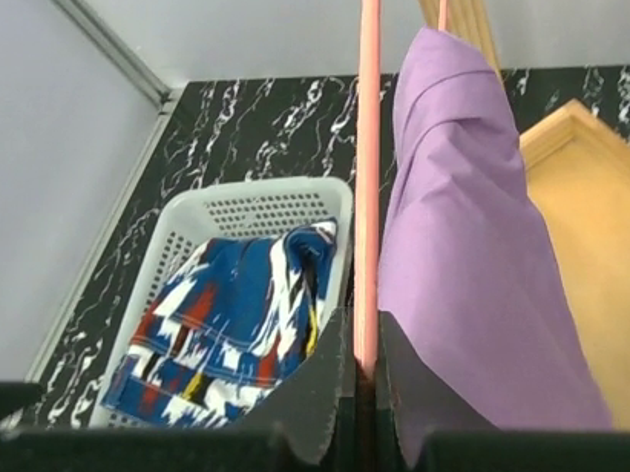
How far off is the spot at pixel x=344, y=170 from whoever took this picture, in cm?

That's 83.0 cm.

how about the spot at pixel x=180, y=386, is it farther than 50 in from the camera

no

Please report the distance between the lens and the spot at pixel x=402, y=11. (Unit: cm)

76.8 cm from the camera.

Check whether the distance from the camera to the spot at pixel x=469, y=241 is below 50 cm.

yes

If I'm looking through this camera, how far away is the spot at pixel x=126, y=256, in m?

Maybe 0.929 m.

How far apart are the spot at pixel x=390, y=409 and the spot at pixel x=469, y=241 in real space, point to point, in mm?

It's about 143 mm.

